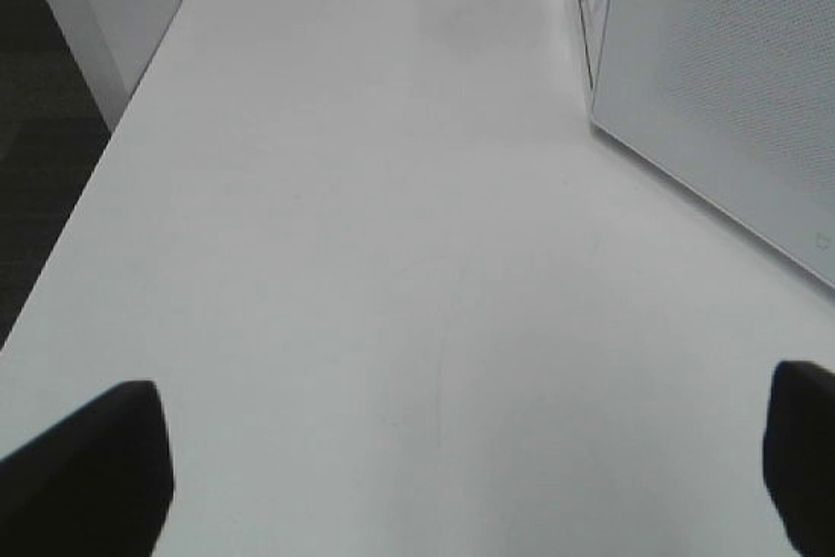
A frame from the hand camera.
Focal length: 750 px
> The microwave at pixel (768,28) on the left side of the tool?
no
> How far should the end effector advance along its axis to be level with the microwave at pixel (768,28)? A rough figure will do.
27 centimeters
